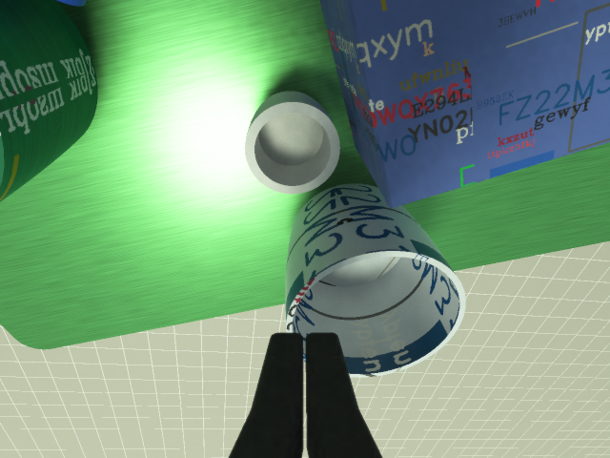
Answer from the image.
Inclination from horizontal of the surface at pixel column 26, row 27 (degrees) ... 88
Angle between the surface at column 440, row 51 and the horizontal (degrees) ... 0
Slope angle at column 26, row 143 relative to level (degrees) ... 90
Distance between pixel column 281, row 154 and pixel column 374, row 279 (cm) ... 8.6
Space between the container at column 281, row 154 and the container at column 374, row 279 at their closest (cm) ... 1.2
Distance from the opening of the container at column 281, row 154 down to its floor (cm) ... 1.9
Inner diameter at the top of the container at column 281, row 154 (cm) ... 2.8
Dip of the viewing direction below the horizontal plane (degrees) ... 57
